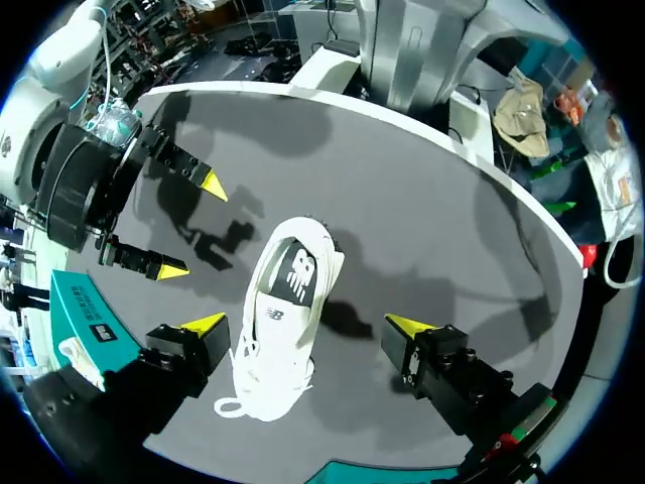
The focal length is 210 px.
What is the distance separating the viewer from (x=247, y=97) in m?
0.38

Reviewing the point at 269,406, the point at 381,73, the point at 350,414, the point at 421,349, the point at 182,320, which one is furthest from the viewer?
the point at 381,73

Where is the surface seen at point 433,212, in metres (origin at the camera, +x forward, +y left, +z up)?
(0.302, -0.189, 0.046)

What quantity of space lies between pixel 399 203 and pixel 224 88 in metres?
0.49

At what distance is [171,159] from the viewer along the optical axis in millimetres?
147

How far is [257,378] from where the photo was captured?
209mm

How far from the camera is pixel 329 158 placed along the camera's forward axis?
33.1 cm

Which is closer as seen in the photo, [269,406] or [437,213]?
[269,406]

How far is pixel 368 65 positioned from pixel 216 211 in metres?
0.66

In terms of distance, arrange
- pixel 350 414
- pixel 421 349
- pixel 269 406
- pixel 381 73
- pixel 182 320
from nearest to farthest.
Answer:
pixel 421 349, pixel 269 406, pixel 350 414, pixel 182 320, pixel 381 73

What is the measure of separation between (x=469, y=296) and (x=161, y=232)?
559mm

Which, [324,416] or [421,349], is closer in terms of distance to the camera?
[421,349]

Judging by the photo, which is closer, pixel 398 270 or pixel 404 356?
pixel 404 356

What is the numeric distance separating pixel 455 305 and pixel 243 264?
0.34m

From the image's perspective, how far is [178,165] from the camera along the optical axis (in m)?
0.15

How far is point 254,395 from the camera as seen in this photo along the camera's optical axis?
0.21 meters

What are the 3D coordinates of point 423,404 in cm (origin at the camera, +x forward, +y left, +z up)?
(24.4, -18.2, -27.5)

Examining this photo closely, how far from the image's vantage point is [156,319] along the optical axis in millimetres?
303

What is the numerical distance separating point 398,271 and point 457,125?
0.68 meters

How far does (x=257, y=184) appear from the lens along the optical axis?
33.2cm

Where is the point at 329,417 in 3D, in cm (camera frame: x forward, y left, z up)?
(25.4, -2.2, -28.3)

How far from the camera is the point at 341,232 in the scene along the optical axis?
307 mm

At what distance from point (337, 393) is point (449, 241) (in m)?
0.29
